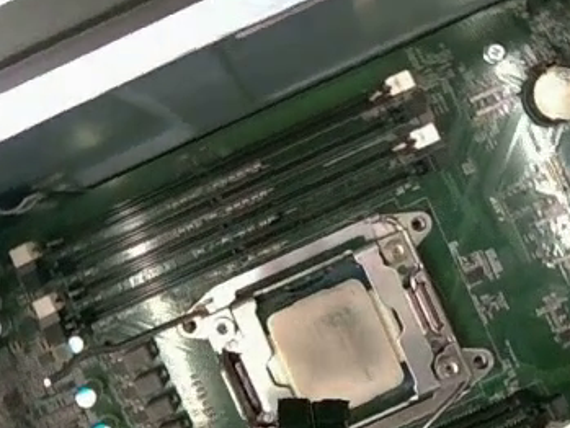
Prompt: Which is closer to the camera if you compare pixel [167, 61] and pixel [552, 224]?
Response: pixel [167, 61]

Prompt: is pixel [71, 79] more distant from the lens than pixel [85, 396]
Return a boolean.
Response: false

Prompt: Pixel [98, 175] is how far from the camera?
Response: about 23.8 centimetres

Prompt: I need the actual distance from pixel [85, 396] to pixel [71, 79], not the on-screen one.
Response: about 17.3 centimetres

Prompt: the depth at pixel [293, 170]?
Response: about 24.2 centimetres

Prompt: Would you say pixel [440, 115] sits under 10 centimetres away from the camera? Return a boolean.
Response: false

